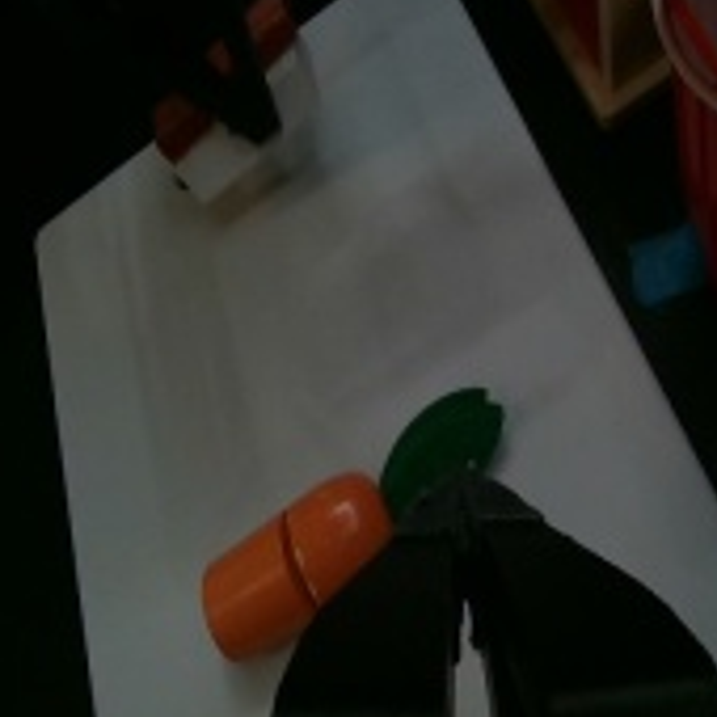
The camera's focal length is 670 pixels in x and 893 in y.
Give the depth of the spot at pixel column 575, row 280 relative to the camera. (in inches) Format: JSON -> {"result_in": 11.1}
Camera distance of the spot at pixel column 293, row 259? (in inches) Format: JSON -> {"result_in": 13.5}
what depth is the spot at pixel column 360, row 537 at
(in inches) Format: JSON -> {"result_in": 9.7}
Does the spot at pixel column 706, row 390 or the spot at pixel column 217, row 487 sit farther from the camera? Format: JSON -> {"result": "spot at pixel column 217, row 487"}
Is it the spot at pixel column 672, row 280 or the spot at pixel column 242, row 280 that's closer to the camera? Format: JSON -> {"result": "spot at pixel column 672, row 280"}
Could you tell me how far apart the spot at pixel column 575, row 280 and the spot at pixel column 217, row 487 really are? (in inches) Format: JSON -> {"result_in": 7.0}
